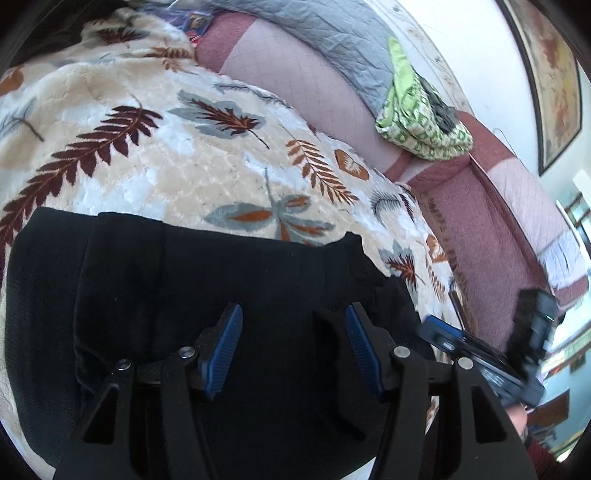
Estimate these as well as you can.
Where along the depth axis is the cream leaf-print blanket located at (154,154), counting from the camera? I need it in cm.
16.3 cm
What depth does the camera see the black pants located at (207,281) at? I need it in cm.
11.3 cm
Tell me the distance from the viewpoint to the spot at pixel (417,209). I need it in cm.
72.0 cm
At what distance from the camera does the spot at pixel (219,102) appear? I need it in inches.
11.4 in
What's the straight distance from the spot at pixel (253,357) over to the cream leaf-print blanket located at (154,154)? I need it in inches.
7.3 in
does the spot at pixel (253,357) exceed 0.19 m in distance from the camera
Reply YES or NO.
NO
